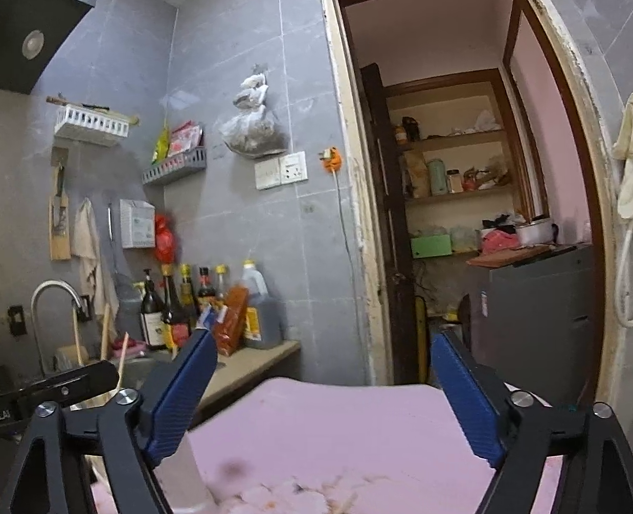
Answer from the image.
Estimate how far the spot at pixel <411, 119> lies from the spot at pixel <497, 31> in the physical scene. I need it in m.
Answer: About 0.905 m.
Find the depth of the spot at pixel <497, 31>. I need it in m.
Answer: Close to 1.344 m.
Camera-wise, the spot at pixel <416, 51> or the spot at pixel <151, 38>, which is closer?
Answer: It's the spot at pixel <151, 38>.
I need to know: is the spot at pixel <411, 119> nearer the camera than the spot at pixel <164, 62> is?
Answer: nope
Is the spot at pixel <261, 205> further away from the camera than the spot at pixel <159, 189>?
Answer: nope
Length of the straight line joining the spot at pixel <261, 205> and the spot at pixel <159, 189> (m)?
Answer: Around 0.488 m, point to point.
